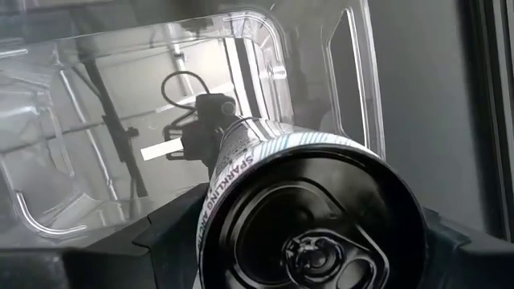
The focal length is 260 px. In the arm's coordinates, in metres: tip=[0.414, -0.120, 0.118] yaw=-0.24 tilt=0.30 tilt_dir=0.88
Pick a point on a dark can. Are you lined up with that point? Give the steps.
Dark can: pixel (311, 223)
Where the gripper would land: (282, 191)
Gap right in the image ≈ -0.003 m
Gap up in the image ≈ 0.003 m
Image right, in the arm's axes = (cos(yaw), sin(yaw)) = (cos(-0.24), sin(-0.24)) = (0.971, -0.238)
Image up, in the arm's axes = (-sin(yaw), cos(yaw)) = (0.238, 0.971)
Move = gap right × image right + gap up × image up = -0.003 × (0.971, -0.238) + 0.003 × (0.238, 0.971) = (-0.002, 0.004) m
Target = tip + move = (0.414, -0.120) + (-0.002, 0.004) = (0.412, -0.116) m
Distance to move = √((-0.002)² + 0.004²) = 0.004 m
Lined up (within 0.02 m)? 0.004 < 0.02, so yes
